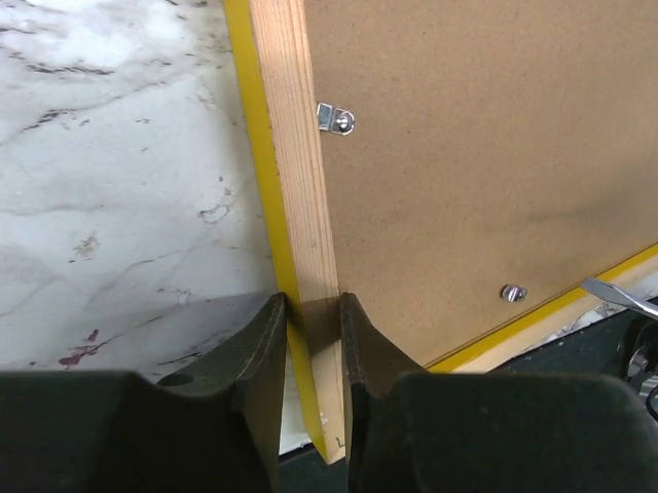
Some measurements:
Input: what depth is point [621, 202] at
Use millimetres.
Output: Maybe 243 millimetres.
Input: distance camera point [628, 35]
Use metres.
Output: Around 0.191 metres.
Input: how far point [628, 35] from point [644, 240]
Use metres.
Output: That's roughly 0.151 metres.
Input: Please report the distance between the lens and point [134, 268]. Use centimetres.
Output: 12.2 centimetres or so.
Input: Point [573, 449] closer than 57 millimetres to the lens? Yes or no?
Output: yes
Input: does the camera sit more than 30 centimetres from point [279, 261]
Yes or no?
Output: no
